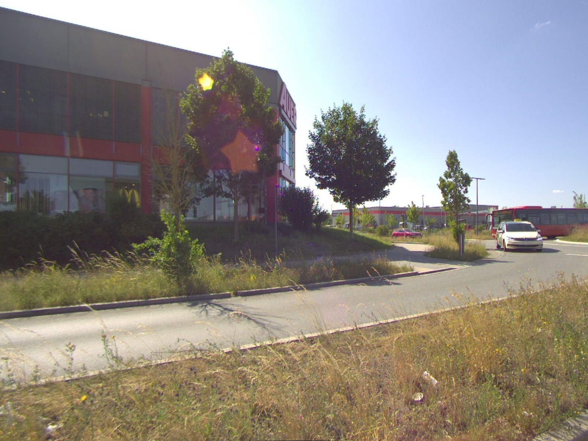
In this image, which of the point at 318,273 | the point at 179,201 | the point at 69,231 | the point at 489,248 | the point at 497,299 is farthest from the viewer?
the point at 489,248

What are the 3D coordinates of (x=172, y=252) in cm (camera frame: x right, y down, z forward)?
(-309, 78, 931)

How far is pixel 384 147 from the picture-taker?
71.6 ft

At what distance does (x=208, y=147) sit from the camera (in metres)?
19.4

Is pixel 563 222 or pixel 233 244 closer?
pixel 233 244

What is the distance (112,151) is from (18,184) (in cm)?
592

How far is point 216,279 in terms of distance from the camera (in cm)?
895

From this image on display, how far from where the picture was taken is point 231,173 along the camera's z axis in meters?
18.0

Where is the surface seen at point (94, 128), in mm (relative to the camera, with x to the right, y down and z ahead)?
(-11388, -5090, 20988)

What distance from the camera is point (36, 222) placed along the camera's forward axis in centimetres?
1253

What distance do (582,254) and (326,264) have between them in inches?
452

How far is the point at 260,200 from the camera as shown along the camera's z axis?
29.3 meters

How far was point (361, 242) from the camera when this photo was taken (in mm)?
21696

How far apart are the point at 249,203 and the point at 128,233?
11.2 m

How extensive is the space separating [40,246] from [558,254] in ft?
69.3

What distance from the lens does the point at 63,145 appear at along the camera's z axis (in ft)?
66.4

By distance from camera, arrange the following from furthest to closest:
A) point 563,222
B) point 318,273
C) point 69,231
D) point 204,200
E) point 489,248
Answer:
point 563,222
point 204,200
point 489,248
point 69,231
point 318,273

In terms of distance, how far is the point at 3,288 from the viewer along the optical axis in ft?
26.6

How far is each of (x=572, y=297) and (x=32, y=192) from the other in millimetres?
26235

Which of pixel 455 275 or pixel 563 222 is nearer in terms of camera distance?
pixel 455 275

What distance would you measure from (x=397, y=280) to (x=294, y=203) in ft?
44.7

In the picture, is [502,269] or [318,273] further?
[502,269]

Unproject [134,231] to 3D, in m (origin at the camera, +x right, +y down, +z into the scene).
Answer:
(-6.50, 0.45, 14.86)
